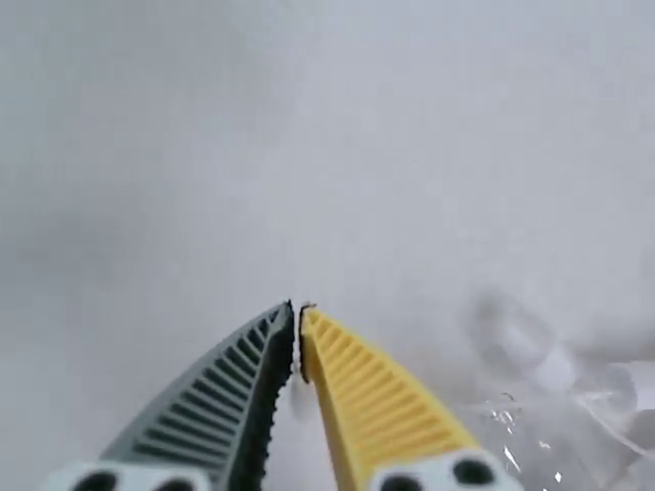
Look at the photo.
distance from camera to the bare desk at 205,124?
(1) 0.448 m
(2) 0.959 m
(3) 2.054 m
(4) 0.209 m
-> (4) 0.209 m
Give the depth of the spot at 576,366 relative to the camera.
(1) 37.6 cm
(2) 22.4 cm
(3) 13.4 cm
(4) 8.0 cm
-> (2) 22.4 cm
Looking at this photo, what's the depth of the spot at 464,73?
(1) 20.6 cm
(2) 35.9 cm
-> (1) 20.6 cm
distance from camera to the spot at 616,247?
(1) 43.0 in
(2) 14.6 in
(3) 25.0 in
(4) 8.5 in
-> (4) 8.5 in
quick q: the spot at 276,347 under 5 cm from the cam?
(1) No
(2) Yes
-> (1) No
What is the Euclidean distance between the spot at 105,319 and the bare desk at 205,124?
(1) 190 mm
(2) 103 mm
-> (2) 103 mm
